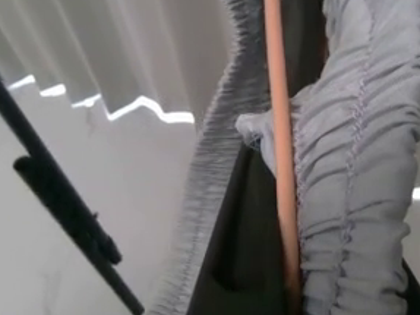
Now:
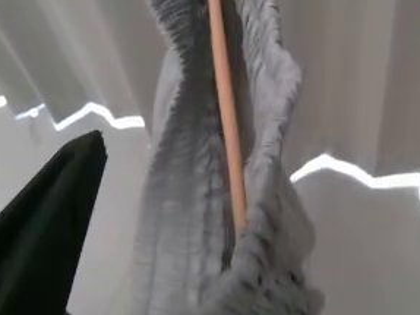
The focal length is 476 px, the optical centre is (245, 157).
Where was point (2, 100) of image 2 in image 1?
[61, 88]
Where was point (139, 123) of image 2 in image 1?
[188, 119]
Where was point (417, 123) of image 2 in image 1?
out of view
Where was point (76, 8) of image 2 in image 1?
[142, 7]
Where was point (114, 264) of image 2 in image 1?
[157, 248]
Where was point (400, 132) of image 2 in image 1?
out of view
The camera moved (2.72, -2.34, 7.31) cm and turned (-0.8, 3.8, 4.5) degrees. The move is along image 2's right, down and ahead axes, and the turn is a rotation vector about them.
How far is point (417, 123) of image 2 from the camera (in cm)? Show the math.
Match in image 1: out of view, so can't triangulate
Depth by eye ≈ 108.4 cm
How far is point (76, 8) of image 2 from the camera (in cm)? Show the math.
Match in image 1: (142, 7)
Lens distortion: small
With the camera's turn undone = (142, 7) rotated by (0.8, -3.8, -4.5) degrees = (96, 7)
Parallax in x = 96 − 76 = 20 px
Pixels from centre = 96 − 245 = -149 px
Depth = (focal length × move right − pixels from centre × move ahead) ÷ parallax = (476 × 2.72 − (-149) × 7.31) ÷ 20 = (1294.72 − (-1089.19)) ÷ 20 = 2383.91 ÷ 20 = 119.2 cm
